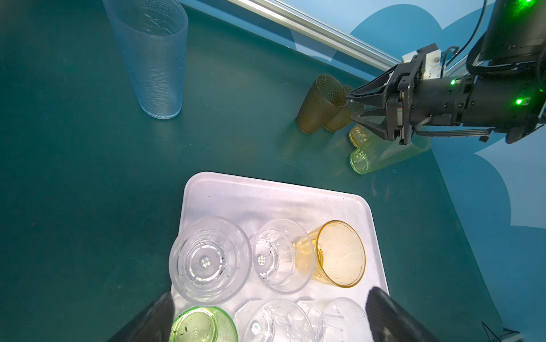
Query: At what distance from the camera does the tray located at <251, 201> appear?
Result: roughly 32.8 cm
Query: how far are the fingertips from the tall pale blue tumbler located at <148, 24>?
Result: roughly 31.8 cm
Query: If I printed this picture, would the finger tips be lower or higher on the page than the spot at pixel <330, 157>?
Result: lower
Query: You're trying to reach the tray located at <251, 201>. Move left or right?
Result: left
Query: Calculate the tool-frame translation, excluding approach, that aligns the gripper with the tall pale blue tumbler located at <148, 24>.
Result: 14.6 cm to the left, 15.2 cm up
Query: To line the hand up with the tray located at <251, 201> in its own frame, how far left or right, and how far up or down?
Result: 2.8 cm to the left, 7.8 cm down
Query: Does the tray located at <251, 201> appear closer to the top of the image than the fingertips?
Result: yes
